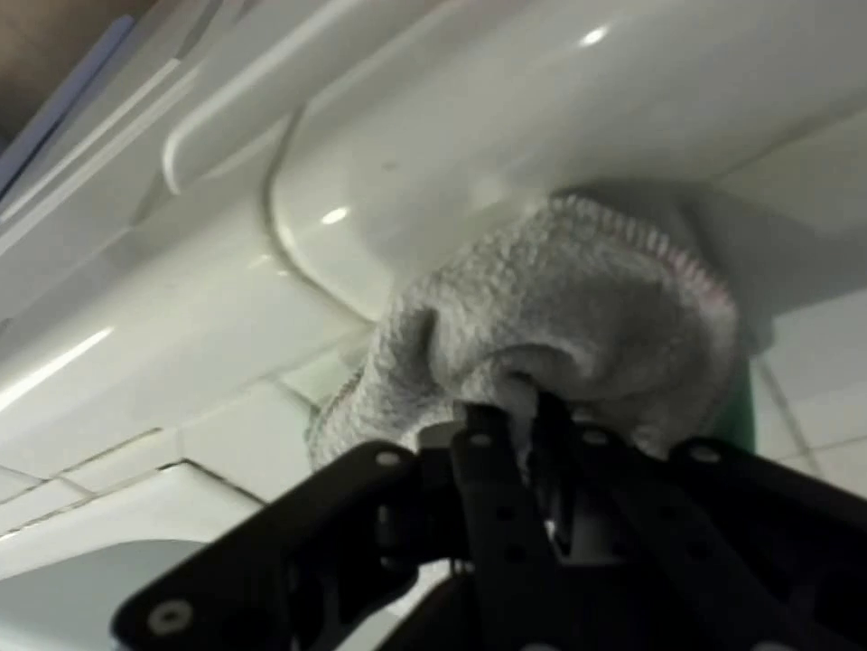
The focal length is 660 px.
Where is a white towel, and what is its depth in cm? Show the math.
Position in the image: (580, 307)
Endpoints: (371, 336), (738, 319)
Size in the image = sqrt((738 - 371)^2 + (336 - 319)^2) = 367 px
True size ≈ 8.0 cm
Depth = focal length * true size / size in the image = 660 * 8.0 / 367 = 14.4 cm
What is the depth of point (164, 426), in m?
0.211
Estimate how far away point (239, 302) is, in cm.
16.3
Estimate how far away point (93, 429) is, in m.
0.213
